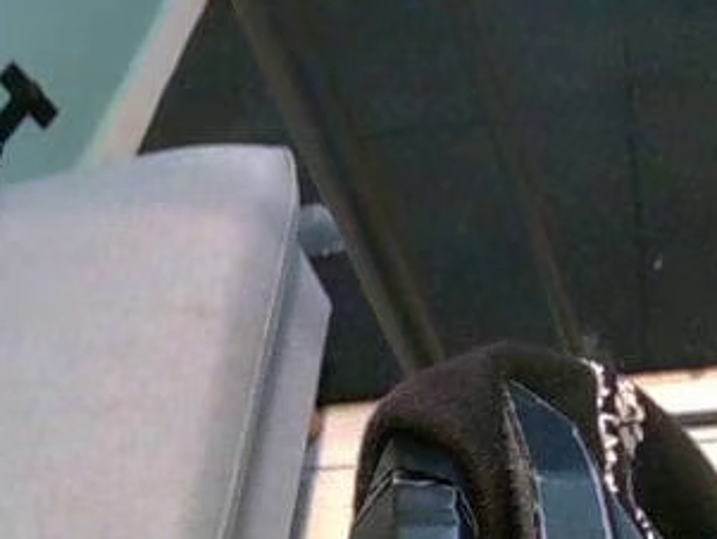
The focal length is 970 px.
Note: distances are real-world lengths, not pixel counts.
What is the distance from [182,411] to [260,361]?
8.4 cm

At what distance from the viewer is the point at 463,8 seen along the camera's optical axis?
60.5 centimetres

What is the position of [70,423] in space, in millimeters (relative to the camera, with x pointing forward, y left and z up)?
(692, 203, -108)

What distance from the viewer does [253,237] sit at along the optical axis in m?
0.797

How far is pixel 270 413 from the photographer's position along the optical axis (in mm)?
761

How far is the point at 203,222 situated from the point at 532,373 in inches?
27.87

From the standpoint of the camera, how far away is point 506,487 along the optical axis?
0.289 ft

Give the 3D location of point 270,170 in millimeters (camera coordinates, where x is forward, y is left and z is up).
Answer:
(867, 78, 87)

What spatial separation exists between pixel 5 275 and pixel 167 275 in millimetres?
180

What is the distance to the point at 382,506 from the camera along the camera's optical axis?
0.084 metres

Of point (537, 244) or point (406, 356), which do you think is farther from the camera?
point (537, 244)

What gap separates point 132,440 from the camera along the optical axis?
66.2 centimetres

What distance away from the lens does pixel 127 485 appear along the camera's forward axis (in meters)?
0.636

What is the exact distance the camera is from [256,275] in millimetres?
771

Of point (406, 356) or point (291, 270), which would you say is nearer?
point (406, 356)

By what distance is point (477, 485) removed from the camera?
3.46 inches

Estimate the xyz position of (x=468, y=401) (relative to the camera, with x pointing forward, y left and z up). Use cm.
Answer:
(9.7, -1.1, -1.3)

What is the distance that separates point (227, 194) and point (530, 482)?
759 mm

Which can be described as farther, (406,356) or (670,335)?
(670,335)

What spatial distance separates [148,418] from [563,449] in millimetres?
609
